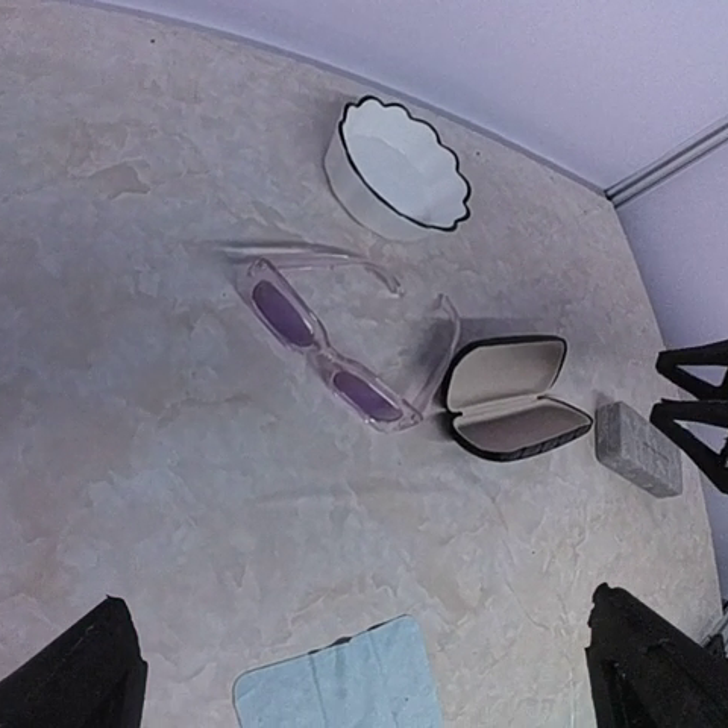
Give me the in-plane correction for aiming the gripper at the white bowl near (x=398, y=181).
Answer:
3.8 centimetres to the right / 3.1 centimetres up
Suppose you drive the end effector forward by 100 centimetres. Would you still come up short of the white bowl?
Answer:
no
